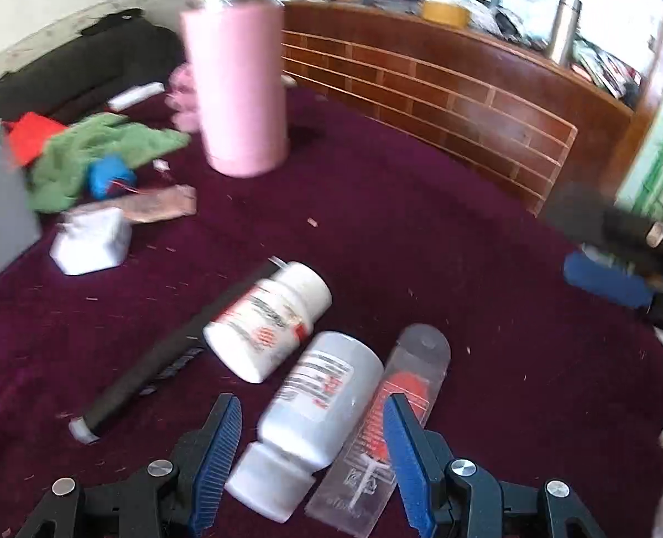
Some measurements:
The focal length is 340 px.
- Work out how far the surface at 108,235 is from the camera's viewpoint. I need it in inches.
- 7.2 in
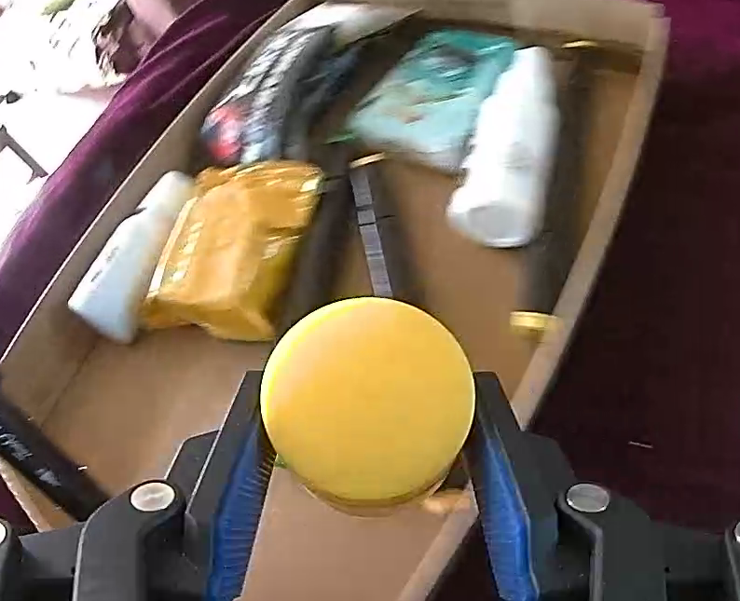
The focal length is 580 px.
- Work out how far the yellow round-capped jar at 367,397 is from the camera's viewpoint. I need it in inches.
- 4.1 in
